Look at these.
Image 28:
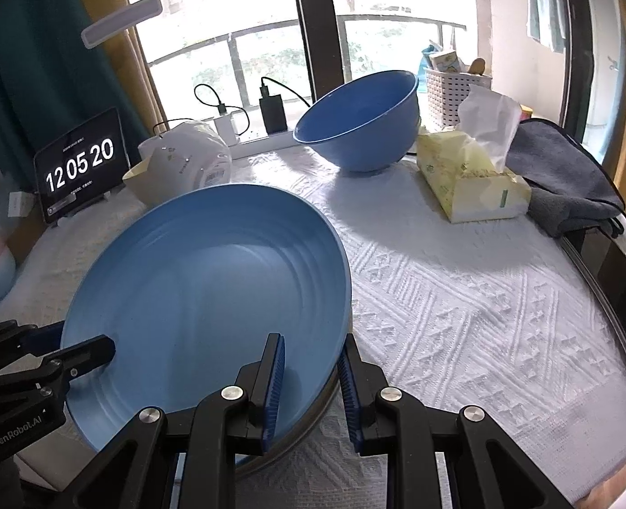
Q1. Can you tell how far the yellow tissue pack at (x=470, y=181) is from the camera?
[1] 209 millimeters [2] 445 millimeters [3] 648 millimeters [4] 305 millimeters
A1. 1

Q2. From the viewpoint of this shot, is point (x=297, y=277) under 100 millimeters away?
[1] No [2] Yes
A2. 1

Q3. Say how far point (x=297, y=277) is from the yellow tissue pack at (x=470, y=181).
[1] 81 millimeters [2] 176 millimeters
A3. 2

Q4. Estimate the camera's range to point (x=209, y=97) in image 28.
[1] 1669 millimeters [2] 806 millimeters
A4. 1

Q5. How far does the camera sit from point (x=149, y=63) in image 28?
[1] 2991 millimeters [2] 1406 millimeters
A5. 2

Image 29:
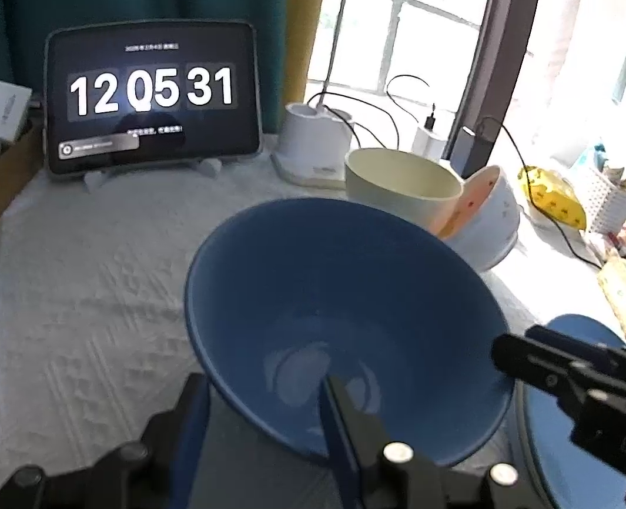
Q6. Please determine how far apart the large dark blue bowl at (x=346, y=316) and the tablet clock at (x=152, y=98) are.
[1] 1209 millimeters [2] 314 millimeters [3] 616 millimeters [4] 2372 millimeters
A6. 2

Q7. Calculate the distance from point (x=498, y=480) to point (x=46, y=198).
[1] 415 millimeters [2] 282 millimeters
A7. 1

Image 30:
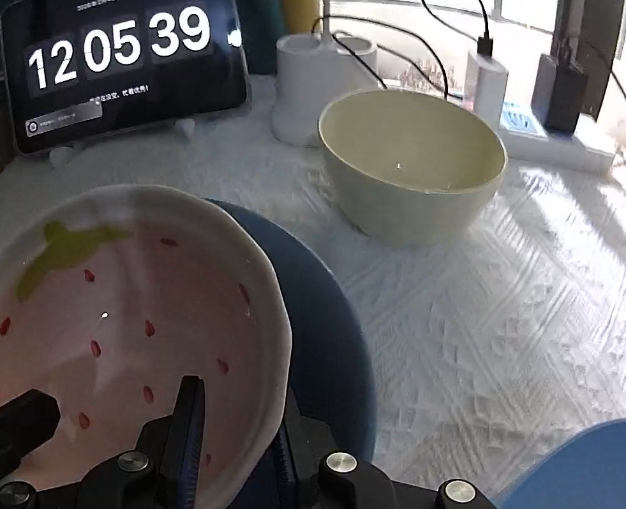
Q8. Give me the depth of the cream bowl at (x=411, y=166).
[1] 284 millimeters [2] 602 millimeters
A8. 1

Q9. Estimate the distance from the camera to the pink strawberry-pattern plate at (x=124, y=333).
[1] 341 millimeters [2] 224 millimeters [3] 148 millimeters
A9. 3

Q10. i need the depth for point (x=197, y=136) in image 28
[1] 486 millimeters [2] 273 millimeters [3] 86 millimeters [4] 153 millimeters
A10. 2

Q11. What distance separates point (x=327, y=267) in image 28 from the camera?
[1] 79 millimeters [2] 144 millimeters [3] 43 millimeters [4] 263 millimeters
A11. 2

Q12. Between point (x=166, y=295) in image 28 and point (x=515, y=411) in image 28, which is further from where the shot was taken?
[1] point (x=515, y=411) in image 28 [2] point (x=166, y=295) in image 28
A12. 2

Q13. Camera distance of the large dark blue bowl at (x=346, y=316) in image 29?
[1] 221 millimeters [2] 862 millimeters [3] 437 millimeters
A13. 1

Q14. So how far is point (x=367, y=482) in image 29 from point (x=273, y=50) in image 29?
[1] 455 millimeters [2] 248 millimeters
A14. 1

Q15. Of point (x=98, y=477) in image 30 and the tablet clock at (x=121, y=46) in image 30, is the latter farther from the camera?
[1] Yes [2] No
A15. 1

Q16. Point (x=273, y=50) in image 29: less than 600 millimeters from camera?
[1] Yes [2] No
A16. 1

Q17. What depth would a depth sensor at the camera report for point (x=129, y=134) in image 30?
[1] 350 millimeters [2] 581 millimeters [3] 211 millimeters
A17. 1

